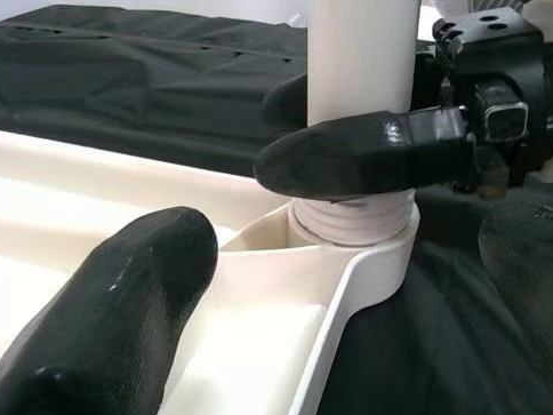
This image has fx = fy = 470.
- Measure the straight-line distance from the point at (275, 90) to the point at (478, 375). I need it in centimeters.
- about 14.5 centimetres
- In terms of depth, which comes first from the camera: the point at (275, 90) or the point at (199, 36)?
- the point at (275, 90)
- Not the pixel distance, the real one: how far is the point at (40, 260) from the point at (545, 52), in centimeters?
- about 20.6 centimetres
